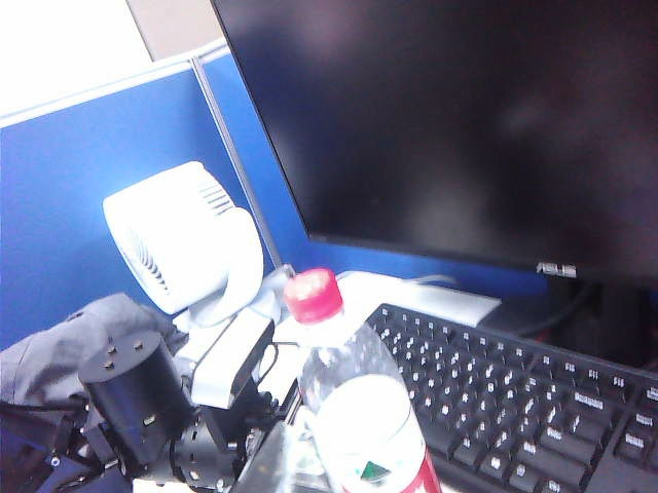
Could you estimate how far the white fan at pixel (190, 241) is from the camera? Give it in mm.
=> Around 661 mm.
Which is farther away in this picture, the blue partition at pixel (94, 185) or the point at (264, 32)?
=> Probably the blue partition at pixel (94, 185).
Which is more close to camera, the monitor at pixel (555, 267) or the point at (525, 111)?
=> It looks like the point at (525, 111) is nearer.
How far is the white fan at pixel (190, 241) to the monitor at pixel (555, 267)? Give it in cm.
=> Best guess: 48.0 cm.
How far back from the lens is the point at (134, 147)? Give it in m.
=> The depth is 0.804 m.
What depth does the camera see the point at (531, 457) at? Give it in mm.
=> Looks like 356 mm.
